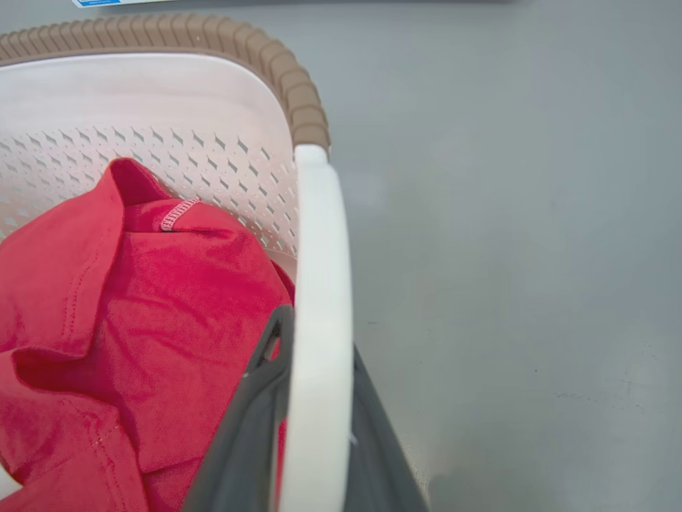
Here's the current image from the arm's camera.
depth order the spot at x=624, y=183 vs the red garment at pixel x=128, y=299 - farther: the spot at x=624, y=183
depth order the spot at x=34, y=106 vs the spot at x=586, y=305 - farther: the spot at x=586, y=305
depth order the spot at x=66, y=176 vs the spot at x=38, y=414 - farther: the spot at x=66, y=176
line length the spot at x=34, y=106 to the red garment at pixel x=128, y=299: 0.105 metres
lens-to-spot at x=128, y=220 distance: 0.156 metres
